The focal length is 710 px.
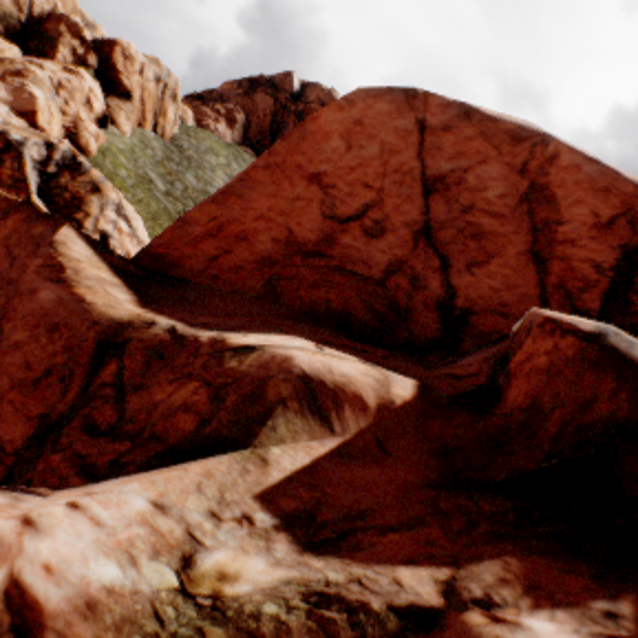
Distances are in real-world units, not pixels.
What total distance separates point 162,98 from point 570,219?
43.0 m

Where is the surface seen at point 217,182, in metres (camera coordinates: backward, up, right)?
(-56.84, 11.30, -8.30)

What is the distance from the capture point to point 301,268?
23258mm

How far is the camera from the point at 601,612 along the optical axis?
827cm

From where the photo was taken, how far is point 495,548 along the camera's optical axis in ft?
30.7

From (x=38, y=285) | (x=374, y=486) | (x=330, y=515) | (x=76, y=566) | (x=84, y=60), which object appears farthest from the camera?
(x=84, y=60)

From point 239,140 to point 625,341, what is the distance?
6093 centimetres

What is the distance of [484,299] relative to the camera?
2148 centimetres

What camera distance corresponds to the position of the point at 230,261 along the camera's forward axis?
2337 cm

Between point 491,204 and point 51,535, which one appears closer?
point 51,535

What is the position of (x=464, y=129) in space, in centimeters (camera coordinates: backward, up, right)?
(-2488, 683, 518)

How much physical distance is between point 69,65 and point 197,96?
964 inches

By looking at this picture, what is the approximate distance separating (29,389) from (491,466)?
876cm

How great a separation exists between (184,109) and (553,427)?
60.2 m

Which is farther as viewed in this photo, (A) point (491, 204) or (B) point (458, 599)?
(A) point (491, 204)

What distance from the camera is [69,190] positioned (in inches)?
959

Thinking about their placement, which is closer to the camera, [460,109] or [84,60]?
[460,109]

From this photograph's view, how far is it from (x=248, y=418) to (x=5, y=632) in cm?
517

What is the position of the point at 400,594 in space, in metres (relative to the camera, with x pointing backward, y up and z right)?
(-8.26, -3.11, 0.92)

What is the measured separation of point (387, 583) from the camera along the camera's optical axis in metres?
8.48

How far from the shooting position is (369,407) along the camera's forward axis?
12.7 meters

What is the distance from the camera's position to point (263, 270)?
23.4 m

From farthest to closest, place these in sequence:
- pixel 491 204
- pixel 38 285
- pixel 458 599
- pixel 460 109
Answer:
1. pixel 460 109
2. pixel 491 204
3. pixel 38 285
4. pixel 458 599
